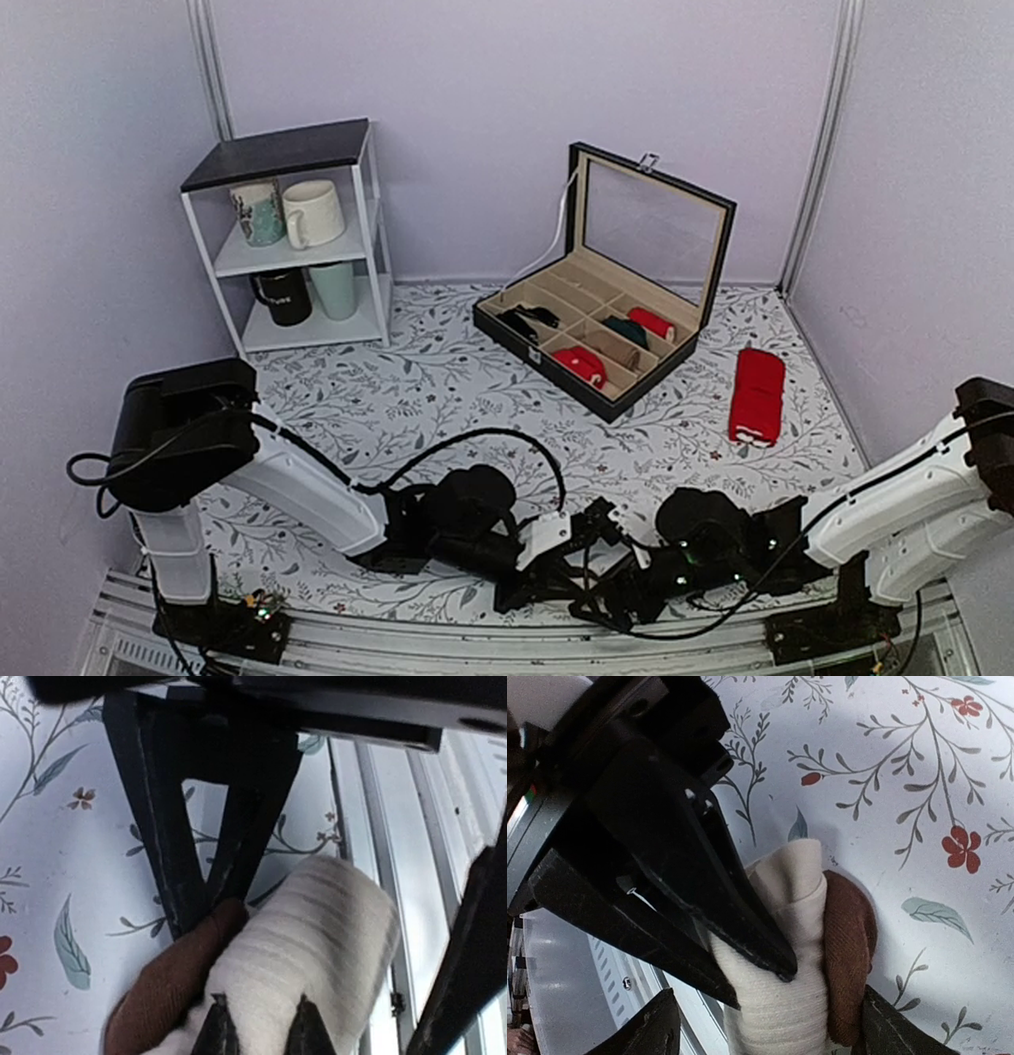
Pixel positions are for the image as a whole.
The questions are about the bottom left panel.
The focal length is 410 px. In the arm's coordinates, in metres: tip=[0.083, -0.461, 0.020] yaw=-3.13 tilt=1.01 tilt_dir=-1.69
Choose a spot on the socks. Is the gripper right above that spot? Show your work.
Socks: pixel (303, 934)
Spot straight below the gripper: (247, 1025)
Gap right in the image ≈ 0.007 m
Gap up in the image ≈ 0.020 m
Image right, in the arm's axes = (cos(yaw), sin(yaw)) = (cos(-3.13), sin(-3.13)) = (-1.000, -0.012)
Image up, in the arm's axes = (-sin(yaw), cos(yaw)) = (0.012, -1.000)
Move = gap right · image right + gap up · image up = 0.007 · (-1.000, -0.012) + 0.020 · (0.012, -1.000) = (-0.007, -0.020) m
New position = tip + move = (0.083, -0.461) + (-0.007, -0.020) = (0.076, -0.481) m
Length of the move = √((-0.007)² + (-0.020)²) = 0.021 m
Lined up (within 0.02 m)? 0.021 ≥ 0.02, so no
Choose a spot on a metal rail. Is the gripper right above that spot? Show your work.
Metal rail: pixel (387, 833)
Spot straight below the gripper: (247, 1025)
Gap right in the image ≈ 0.058 m
Gap up in the image ≈ 0.075 m
Image right, in the arm's axes = (cos(yaw), sin(yaw)) = (cos(-3.13), sin(-3.13)) = (-1.000, -0.012)
Image up, in the arm's axes = (-sin(yaw), cos(yaw)) = (0.012, -1.000)
Move = gap right · image right + gap up · image up = 0.058 · (-1.000, -0.012) + 0.075 · (0.012, -1.000) = (-0.057, -0.076) m
New position = tip + move = (0.083, -0.461) + (-0.057, -0.076) = (0.026, -0.537) m
Length of the move = √((-0.057)² + (-0.076)²) = 0.095 m
Lined up (within 0.02 m)? 0.095 ≥ 0.02, so no
